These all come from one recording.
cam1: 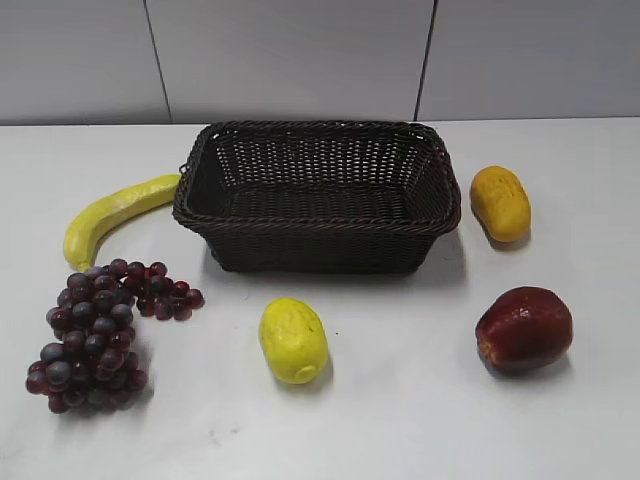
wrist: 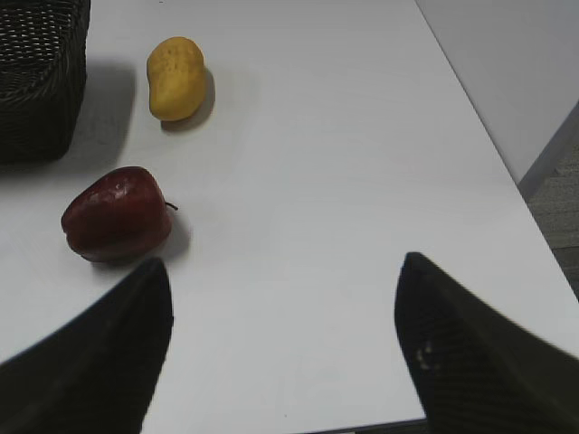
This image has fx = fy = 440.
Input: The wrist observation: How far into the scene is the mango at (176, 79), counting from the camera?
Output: 17.6 inches
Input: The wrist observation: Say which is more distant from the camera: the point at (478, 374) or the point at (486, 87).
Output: the point at (486, 87)
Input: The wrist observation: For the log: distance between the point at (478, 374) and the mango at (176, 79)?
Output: 16.8 inches
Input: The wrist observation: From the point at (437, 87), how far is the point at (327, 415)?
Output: 15.0 inches
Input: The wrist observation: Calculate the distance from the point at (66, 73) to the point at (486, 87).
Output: 16.5 inches
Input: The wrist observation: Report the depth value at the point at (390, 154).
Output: 17.9 inches
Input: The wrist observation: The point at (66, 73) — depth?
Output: 15.0 inches
